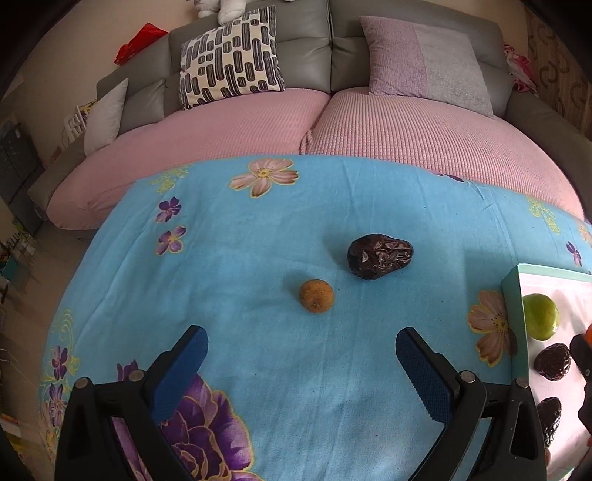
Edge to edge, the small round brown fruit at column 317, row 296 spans 25 millimetres.
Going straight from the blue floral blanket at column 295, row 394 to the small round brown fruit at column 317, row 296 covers 72 millimetres.
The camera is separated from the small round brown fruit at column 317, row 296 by 161 millimetres.
